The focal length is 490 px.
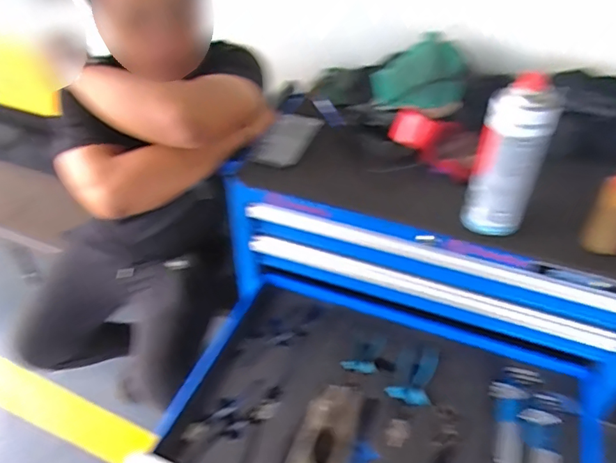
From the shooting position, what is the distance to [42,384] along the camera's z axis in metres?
1.502

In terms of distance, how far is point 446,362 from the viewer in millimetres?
817

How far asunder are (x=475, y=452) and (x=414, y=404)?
0.345 feet

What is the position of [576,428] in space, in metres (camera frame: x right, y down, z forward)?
(0.404, 0.297, 0.741)

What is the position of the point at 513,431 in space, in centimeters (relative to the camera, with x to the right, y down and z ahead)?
(30.9, 30.0, 74.1)

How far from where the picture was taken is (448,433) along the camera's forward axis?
2.390ft

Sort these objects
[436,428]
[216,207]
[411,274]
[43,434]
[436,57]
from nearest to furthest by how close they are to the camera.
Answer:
[436,428] → [411,274] → [436,57] → [216,207] → [43,434]

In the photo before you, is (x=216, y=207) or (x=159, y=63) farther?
(x=216, y=207)

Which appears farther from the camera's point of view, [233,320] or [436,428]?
[233,320]

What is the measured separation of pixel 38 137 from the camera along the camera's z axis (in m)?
2.097

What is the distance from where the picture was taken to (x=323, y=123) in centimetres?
93.8

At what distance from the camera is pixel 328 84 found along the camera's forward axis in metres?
1.071

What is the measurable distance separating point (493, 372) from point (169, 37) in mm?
808

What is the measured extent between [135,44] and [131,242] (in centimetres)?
45.5

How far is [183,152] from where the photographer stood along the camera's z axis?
33.00 inches

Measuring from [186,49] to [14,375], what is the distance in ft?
3.885

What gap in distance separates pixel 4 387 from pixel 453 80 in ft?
5.005

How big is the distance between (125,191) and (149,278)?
44.2 cm

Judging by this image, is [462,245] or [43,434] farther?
[43,434]

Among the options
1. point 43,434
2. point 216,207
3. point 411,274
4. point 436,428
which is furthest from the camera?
point 43,434

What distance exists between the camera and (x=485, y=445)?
72.2cm

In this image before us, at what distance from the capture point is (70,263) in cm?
125.7

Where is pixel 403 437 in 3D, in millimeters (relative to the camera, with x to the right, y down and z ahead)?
(140, 302, 721)
